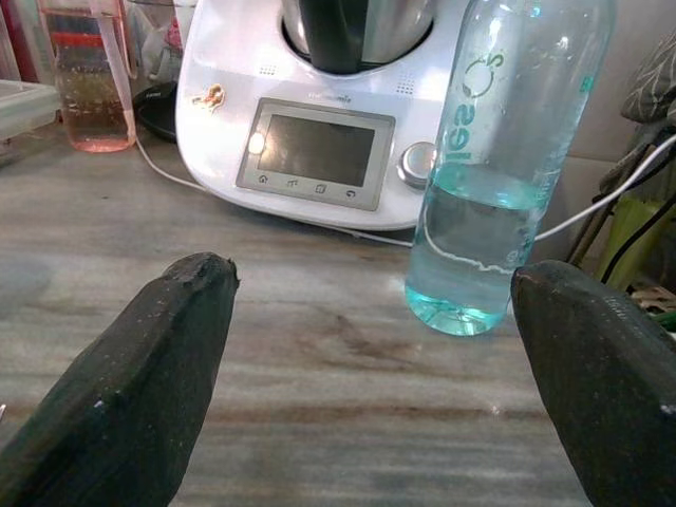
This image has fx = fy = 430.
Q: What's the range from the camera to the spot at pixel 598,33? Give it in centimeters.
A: 18.6 cm.
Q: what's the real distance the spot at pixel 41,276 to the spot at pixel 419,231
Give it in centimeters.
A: 24.8 cm.
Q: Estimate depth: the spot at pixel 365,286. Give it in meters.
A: 0.306 m.
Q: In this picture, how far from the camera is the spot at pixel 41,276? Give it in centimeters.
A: 28.0 cm.
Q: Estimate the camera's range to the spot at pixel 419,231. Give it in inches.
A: 10.3 in.
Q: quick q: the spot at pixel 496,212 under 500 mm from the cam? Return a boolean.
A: True
